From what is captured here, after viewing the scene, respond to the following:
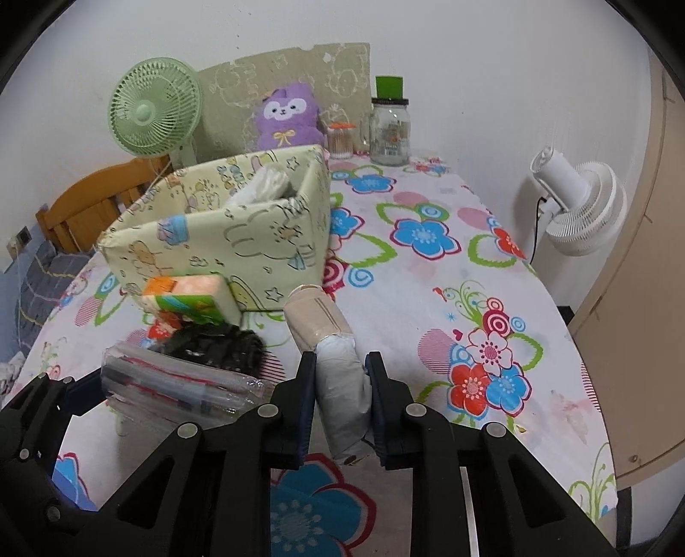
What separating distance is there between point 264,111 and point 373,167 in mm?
266

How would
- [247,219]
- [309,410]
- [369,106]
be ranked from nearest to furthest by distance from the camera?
1. [309,410]
2. [247,219]
3. [369,106]

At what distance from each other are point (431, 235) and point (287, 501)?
28.7cm

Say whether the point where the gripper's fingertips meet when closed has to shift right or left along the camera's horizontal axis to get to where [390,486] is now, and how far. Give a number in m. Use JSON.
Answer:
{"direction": "right", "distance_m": 0.027}

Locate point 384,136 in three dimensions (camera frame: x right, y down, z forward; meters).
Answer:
(0.083, -0.296, 0.430)

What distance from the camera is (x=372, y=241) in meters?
0.282

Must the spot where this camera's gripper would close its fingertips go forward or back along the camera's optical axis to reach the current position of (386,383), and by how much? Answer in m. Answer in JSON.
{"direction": "back", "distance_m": 0.035}

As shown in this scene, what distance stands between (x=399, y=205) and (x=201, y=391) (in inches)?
12.89

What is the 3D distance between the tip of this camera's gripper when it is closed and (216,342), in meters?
0.090

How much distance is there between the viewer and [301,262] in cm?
17.8

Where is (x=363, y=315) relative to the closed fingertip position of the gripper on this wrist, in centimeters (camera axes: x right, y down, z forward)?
(1.7, -1.8, 8.0)

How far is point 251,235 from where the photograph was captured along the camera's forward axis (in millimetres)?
159

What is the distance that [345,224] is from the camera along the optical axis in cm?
31.1

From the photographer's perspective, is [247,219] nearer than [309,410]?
No

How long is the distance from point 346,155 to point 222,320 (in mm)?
476

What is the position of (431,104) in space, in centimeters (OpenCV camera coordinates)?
(21.7, -44.9, 48.1)

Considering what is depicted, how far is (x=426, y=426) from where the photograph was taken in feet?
0.224

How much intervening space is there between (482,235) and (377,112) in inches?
12.28

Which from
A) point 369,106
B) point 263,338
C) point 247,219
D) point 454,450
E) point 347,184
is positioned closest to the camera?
point 454,450

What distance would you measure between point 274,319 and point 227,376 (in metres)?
0.101

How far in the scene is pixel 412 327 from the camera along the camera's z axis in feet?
0.650

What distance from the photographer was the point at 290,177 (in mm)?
269

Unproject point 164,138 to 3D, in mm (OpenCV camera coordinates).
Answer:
(-334, -294, 351)

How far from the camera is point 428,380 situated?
0.166 meters

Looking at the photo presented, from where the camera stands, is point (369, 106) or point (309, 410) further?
point (369, 106)

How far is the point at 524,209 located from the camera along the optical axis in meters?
0.647
